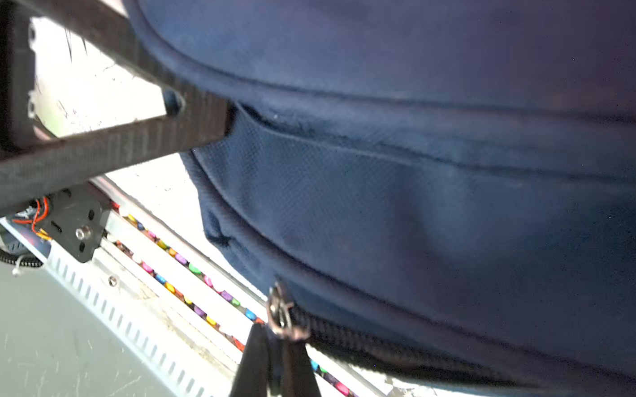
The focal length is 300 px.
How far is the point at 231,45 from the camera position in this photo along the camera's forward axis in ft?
0.187

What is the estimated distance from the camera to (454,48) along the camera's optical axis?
2.06 inches

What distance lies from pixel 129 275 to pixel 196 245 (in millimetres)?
82

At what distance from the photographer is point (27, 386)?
337 millimetres

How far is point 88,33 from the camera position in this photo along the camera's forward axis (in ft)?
0.193

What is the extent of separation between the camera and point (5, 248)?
29.6 cm

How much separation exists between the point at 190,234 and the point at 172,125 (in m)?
0.185

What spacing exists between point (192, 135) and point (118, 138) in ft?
0.059

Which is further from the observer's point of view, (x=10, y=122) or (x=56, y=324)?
(x=56, y=324)

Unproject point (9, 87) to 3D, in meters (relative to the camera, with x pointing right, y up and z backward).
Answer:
(-0.084, 0.028, -0.068)

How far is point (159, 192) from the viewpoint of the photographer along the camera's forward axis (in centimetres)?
23.6

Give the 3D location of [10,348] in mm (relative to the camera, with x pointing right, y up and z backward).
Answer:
(-372, -171, -332)

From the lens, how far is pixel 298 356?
0.081 meters

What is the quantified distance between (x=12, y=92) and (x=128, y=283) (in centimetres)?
23.6

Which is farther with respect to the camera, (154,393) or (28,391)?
(28,391)

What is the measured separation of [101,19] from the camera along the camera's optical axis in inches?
2.31

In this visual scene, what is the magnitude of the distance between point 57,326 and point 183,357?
16.4 cm

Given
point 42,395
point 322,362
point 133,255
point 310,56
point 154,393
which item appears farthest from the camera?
point 42,395

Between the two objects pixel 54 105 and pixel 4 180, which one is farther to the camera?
pixel 54 105

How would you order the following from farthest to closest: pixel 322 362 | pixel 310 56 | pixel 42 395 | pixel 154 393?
pixel 42 395, pixel 154 393, pixel 322 362, pixel 310 56

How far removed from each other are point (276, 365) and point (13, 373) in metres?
0.472

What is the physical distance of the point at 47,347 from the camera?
1.028ft

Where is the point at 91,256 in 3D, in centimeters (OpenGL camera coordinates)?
(-21.5, -5.2, -26.4)
